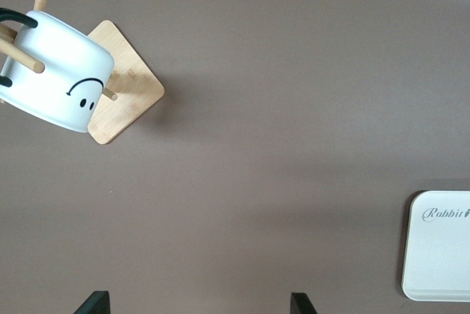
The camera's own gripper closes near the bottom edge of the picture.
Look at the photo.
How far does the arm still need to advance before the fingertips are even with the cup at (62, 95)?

5.4 inches

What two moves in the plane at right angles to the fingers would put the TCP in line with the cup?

Left by 5.5 inches, then up by 5.6 inches

